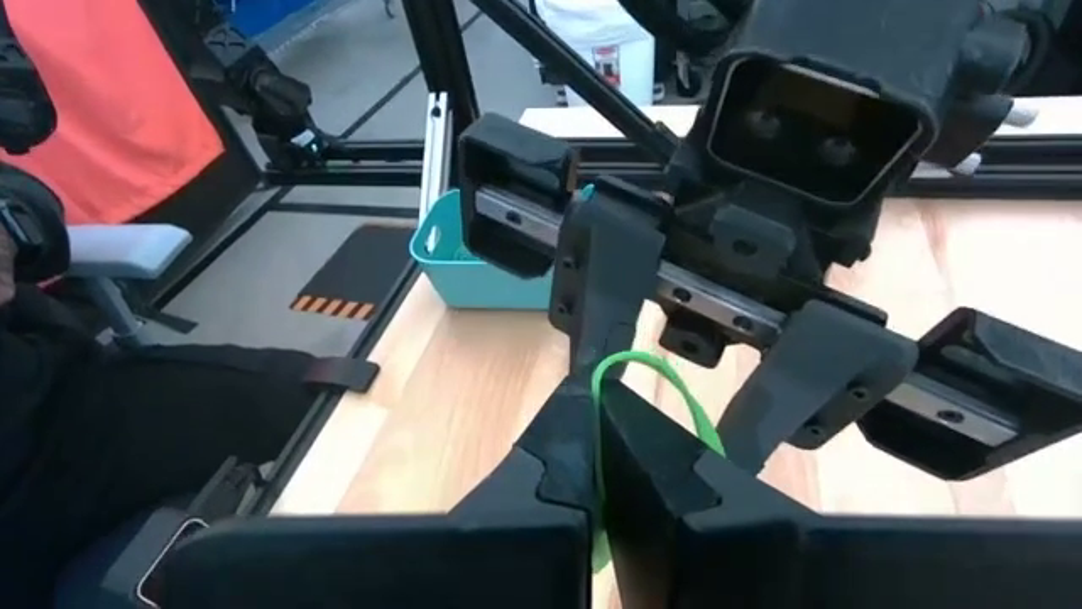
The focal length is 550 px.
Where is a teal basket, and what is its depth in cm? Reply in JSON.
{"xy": [475, 286], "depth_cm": 42.3}
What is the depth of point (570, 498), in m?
0.061
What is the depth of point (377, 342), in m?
0.443
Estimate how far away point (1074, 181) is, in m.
0.434
